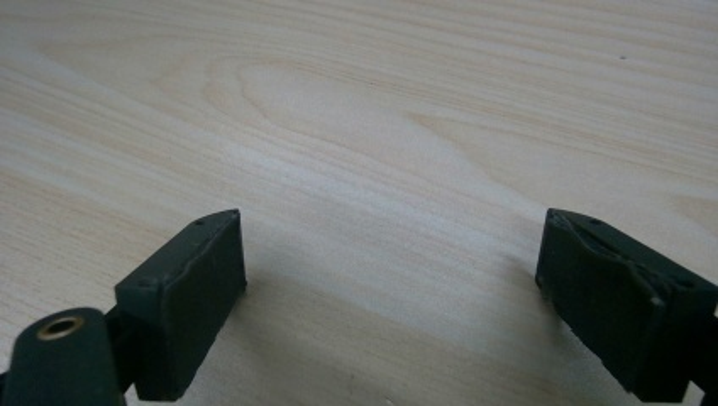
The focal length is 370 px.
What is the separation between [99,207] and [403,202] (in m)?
0.096

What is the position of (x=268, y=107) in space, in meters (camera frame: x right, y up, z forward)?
(-0.033, 0.035, 0.134)

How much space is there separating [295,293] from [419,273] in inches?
1.36

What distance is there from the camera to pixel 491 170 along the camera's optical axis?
11.9 centimetres

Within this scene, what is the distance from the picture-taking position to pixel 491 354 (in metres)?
0.092

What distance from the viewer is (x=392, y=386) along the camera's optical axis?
0.089 meters

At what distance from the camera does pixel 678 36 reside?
14.8 cm

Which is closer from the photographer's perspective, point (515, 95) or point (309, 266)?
point (309, 266)

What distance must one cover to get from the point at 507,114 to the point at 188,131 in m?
0.113

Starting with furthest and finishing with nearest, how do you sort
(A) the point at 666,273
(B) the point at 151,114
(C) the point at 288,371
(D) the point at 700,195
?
(B) the point at 151,114, (D) the point at 700,195, (C) the point at 288,371, (A) the point at 666,273

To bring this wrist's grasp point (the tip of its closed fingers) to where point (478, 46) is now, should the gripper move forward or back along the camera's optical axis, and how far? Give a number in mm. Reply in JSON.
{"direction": "forward", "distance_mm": 36}

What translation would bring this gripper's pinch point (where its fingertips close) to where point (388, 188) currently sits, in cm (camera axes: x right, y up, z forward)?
(0.1, 1.1, 0.4)

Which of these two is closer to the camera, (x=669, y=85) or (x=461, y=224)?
(x=461, y=224)

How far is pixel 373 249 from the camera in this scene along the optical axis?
107 mm

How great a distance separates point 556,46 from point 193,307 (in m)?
0.159

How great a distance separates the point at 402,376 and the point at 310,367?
23mm

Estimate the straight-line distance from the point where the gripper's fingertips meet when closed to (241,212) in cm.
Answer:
4.5

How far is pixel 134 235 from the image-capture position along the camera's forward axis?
11.0cm

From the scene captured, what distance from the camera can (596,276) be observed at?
0.070 m

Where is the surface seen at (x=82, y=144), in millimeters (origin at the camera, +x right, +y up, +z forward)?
(-97, 20, 128)

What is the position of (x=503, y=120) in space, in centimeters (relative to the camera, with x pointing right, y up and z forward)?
(5.1, 2.9, 12.9)

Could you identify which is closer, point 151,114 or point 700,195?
point 700,195

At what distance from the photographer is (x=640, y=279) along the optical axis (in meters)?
0.061

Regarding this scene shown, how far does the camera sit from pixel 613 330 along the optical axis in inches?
2.64

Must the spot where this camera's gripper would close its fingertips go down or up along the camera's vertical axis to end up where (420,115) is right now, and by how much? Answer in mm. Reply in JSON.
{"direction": "up", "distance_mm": 37}

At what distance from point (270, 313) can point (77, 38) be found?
0.151 m

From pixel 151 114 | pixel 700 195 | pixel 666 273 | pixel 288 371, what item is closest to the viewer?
pixel 666 273
